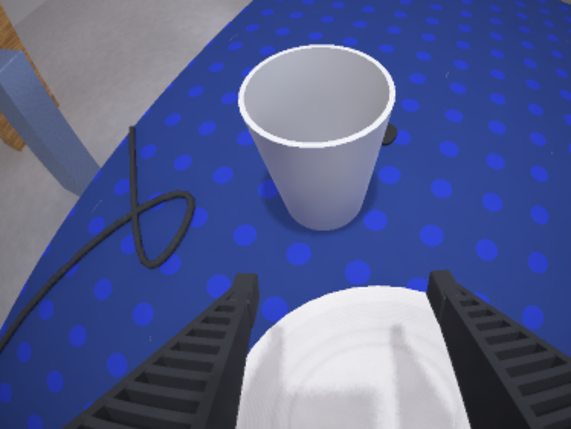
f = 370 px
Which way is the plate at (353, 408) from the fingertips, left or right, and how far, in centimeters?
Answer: Just about 1 cm right.
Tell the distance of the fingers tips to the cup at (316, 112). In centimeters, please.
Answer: The fingertips are 16 cm from the cup at (316, 112).
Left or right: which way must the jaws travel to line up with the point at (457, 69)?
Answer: Looks like right.
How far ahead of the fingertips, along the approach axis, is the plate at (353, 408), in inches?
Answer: Around 1 in forward.
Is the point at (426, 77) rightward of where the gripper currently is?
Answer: Yes
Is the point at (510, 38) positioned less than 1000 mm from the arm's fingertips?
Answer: Yes
